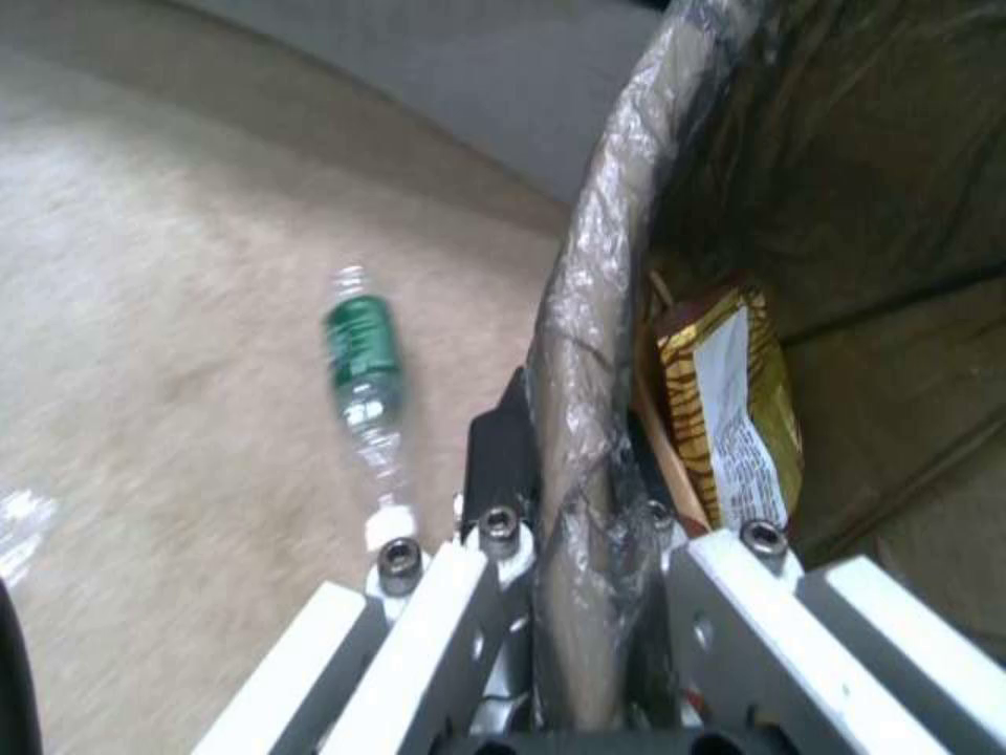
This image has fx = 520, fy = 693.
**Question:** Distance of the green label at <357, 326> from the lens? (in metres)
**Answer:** roughly 0.427 metres

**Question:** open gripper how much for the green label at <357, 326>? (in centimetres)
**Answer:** roughly 5.4 centimetres

